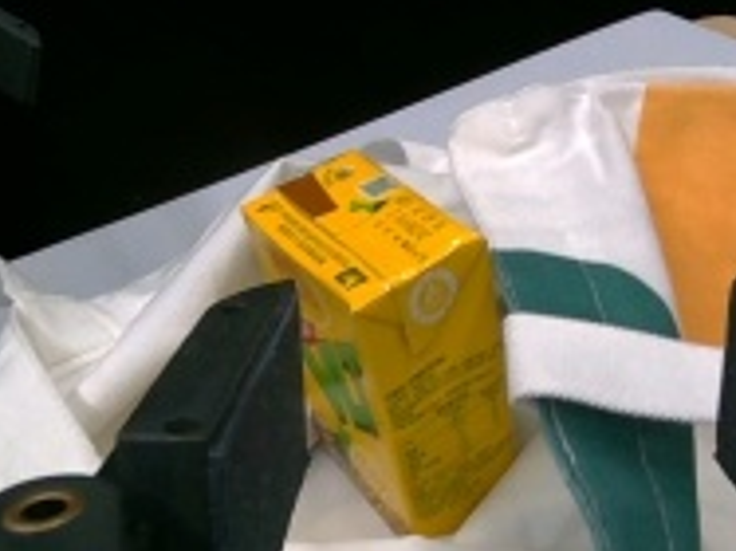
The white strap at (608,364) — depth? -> 18.5 cm
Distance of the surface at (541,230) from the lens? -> 24.2 cm
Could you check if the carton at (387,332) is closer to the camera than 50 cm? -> Yes
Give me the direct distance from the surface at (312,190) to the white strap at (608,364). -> 9.8 cm
